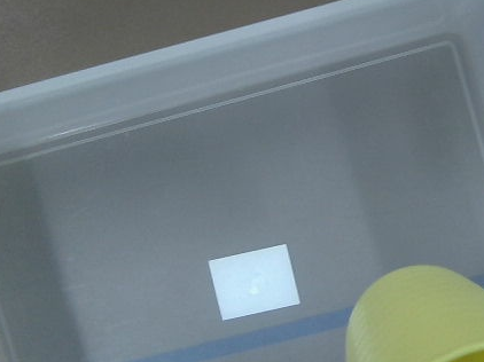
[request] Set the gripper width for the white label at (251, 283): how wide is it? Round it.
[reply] I'd put it at 5 centimeters.
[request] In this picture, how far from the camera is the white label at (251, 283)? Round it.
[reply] 30 centimeters from the camera.
